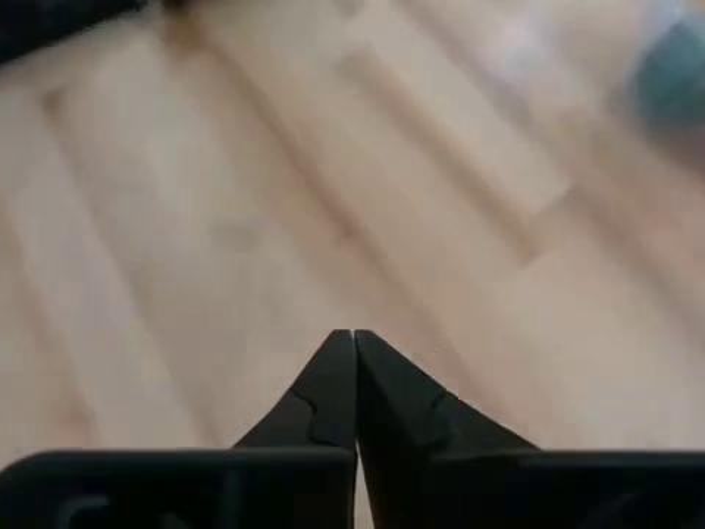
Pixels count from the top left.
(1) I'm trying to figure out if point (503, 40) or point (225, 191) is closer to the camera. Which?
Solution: Point (225, 191) is closer.
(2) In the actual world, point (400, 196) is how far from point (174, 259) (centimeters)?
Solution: That's roughly 15.5 cm.
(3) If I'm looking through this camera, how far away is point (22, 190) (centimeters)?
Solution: 30.9 cm from the camera.
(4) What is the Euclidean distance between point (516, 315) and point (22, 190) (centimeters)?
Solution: It comes to 33.7 cm.
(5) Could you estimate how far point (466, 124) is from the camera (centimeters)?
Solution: 35.3 cm, roughly.
